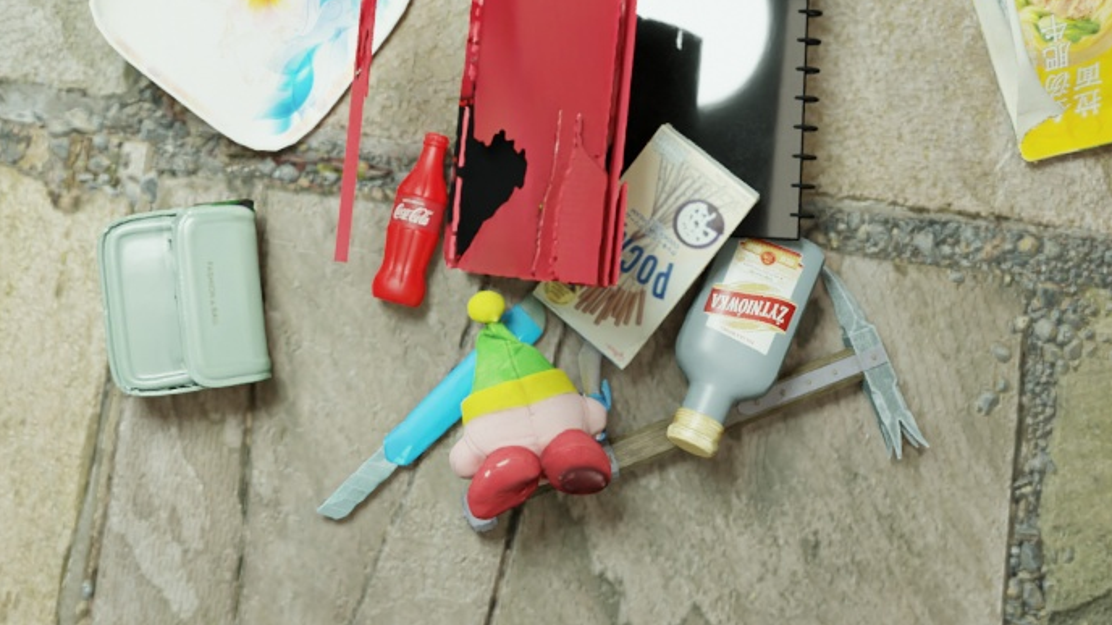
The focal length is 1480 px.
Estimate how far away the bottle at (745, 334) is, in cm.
100.8
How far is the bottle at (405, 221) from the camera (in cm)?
101.8
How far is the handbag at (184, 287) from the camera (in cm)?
98.2
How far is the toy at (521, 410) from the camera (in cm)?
98.2
